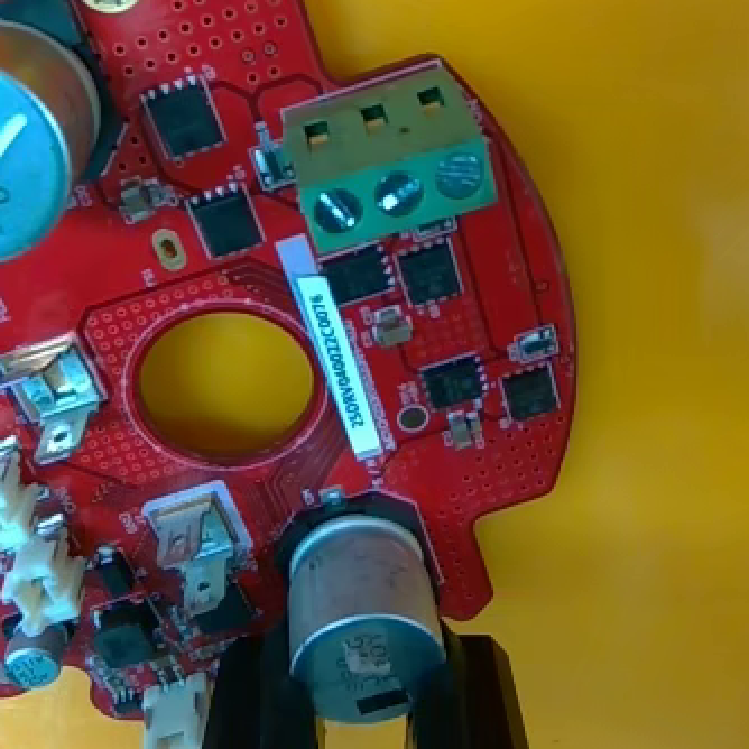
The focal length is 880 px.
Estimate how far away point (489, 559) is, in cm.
11.2
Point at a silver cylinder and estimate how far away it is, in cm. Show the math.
Position in the image: (362, 595)
Endpoints: (348, 506), (375, 722)
Size in pixels = √((375 − 348)² + (722 − 506)²) = 218 px
Real size ≈ 2.2 cm
Depth = focal length × real size ÷ size in pixels = 880 × 2.2 ÷ 218 = 8.9 cm
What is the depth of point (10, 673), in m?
0.103
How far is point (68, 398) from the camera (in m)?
0.091
